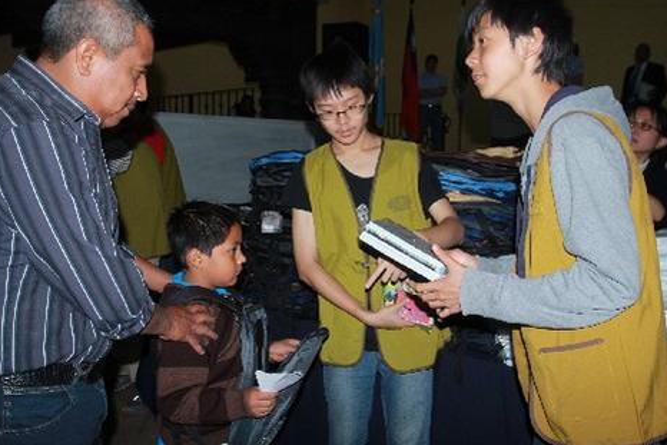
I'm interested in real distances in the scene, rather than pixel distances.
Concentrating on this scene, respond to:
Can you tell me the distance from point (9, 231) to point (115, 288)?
0.88ft

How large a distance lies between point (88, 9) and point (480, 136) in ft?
41.5

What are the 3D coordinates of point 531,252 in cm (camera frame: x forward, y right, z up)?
(139, 47, -7)

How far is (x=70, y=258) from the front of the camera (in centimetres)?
129

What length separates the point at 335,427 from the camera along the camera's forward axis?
86.6 inches

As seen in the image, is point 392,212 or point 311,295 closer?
point 392,212

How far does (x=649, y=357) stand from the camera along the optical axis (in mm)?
1361

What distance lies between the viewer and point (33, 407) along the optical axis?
1424 mm

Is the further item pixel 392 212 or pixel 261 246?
pixel 261 246

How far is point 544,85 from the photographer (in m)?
1.45

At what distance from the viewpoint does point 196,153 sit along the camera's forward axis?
652 centimetres

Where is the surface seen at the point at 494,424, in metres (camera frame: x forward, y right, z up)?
(2.29, 0.63, -0.79)

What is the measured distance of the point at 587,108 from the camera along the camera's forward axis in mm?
1316

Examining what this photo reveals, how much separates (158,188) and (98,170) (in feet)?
8.52

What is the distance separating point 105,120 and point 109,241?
363 millimetres

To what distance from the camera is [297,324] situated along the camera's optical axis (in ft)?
9.24

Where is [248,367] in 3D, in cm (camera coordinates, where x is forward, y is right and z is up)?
(175, -25, -43)

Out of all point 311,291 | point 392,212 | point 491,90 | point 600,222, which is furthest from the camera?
point 311,291

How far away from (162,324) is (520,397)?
139 cm

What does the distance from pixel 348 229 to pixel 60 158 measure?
1049mm

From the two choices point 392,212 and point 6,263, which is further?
point 392,212

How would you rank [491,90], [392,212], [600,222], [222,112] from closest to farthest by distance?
[600,222] < [491,90] < [392,212] < [222,112]

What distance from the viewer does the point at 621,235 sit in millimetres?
1213
